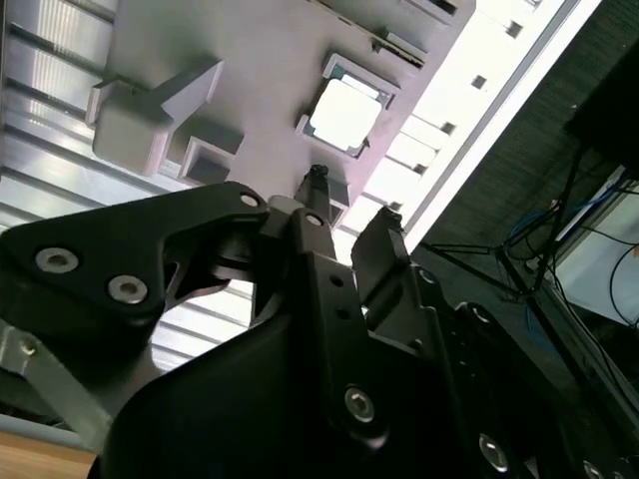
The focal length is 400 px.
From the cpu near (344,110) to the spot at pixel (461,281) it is 1.29 metres.
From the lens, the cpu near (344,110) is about 0.29 metres away.
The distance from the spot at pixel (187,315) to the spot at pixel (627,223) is 1.30 metres.
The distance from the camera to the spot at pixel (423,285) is 0.12 metres.
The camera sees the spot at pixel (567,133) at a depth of 1.15 metres.
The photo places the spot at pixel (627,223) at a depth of 1.17 metres.
